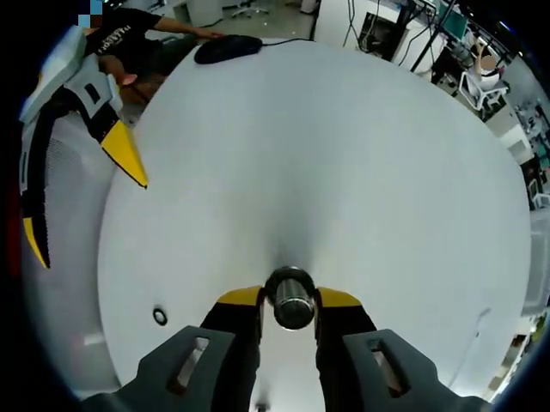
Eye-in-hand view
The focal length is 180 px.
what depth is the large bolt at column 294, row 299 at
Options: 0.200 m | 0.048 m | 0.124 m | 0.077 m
0.077 m
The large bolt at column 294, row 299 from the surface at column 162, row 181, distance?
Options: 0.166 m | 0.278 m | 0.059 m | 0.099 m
0.166 m
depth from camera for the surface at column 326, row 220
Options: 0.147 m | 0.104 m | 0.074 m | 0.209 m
0.147 m
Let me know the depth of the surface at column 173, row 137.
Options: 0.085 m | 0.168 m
0.168 m
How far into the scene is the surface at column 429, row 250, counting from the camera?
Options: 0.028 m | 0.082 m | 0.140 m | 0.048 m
0.140 m
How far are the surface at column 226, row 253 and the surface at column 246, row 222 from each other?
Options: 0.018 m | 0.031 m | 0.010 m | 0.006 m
0.031 m
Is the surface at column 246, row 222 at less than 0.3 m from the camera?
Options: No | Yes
Yes
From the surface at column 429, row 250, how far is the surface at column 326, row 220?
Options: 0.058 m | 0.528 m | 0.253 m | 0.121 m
0.121 m
